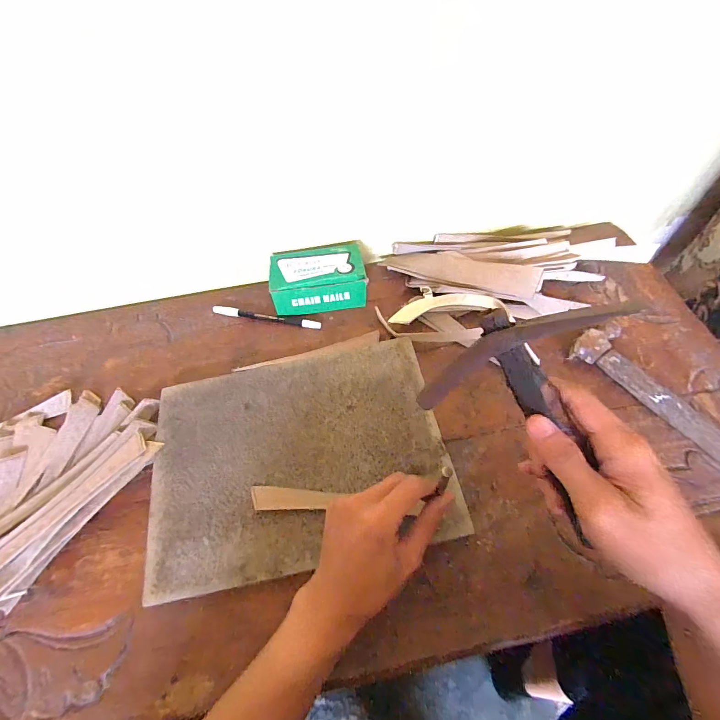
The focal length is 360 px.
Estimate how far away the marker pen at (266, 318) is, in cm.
47.7
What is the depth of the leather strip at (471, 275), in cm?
48.1
